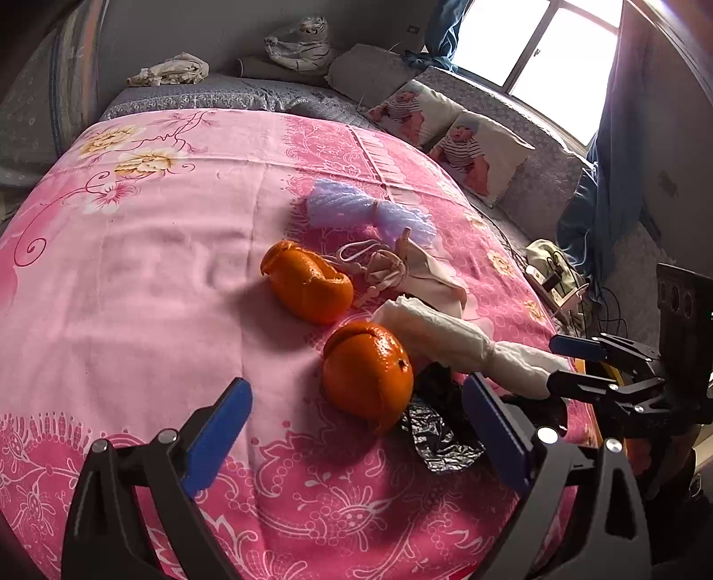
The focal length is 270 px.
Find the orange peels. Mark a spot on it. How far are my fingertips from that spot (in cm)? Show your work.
Where the fingertips would meet: at (356, 375), depth: about 13.1 cm
Orange peels: at (308, 286), depth: about 16.9 cm
Forward = object depth - fingertip depth = 16.9 - 13.1 = 3.8 cm
Right of the fingertips: about -3.0 cm
Down from the fingertips: about -4.6 cm
Straight-line distance = sqrt(forward^2 + right^2 + down^2) = sqrt(3.8^2 + (-3.0)^2 + (-4.6)^2) = 6.7 cm
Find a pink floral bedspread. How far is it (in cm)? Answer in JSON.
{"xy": [147, 286], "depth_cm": 15.1}
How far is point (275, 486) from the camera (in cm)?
11.1
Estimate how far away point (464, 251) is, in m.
0.316
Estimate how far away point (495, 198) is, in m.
0.994
